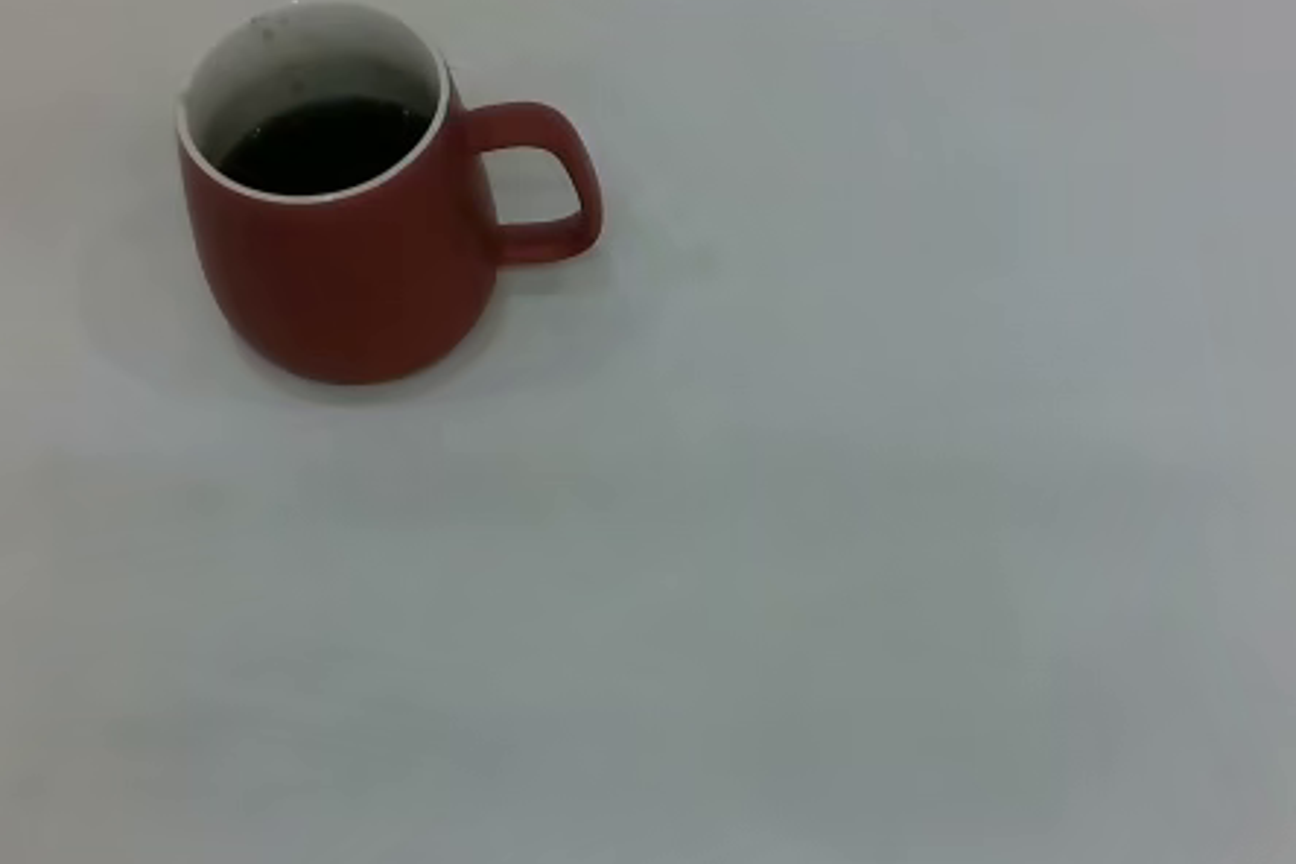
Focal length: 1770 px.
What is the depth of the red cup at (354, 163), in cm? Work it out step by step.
Physical size: about 11.4 cm
Edge pixels: (249, 23), (475, 324)
Size in pixels = sqrt((475 - 249)^2 + (324 - 23)^2) = 376 px
Depth = focal length * physical size / size in pixels = 1770 * 11.4 / 376 = 53.7 cm
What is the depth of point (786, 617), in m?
0.53
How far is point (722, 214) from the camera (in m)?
0.60
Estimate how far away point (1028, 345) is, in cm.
57.0
